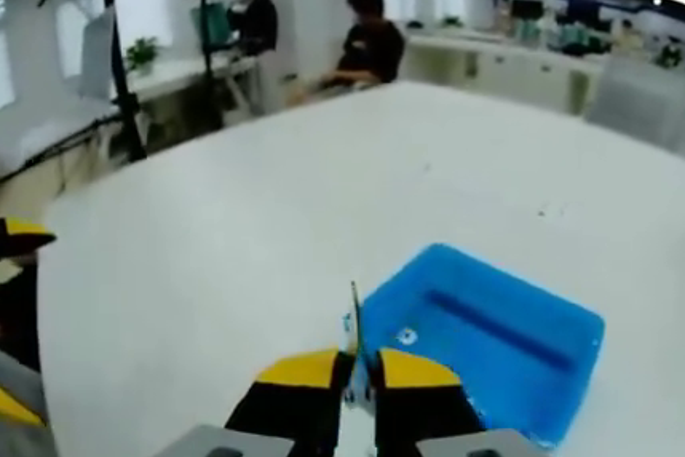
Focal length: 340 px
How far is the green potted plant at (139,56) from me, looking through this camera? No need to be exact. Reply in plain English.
The image puts the green potted plant at (139,56) at a depth of 239 cm.

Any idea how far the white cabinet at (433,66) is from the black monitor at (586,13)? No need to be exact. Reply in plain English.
Straight-line distance, the white cabinet at (433,66) to the black monitor at (586,13): 276 cm.

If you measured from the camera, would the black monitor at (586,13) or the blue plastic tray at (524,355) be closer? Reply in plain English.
Of the black monitor at (586,13) and the blue plastic tray at (524,355), the shallower in depth is the blue plastic tray.

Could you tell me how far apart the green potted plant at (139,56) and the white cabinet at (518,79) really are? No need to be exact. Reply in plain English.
The Euclidean distance from the green potted plant at (139,56) to the white cabinet at (518,79) measures 317 cm.

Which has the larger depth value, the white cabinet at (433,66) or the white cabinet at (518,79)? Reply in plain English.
Of the white cabinet at (433,66) and the white cabinet at (518,79), the one sitting further away is the white cabinet at (433,66).

